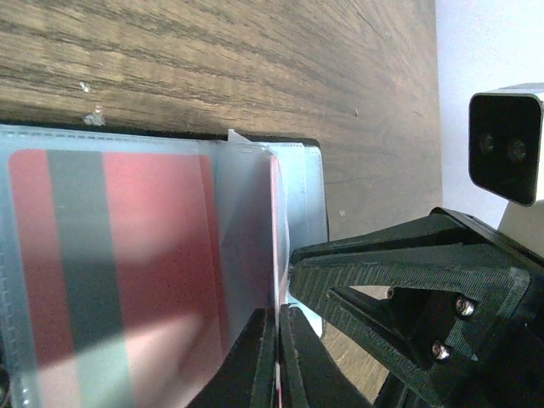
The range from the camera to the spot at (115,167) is 3in.
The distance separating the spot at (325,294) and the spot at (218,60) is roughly 4in.
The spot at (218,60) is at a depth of 5in.
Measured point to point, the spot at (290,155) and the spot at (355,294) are 3in apart.
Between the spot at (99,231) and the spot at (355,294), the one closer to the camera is the spot at (99,231).
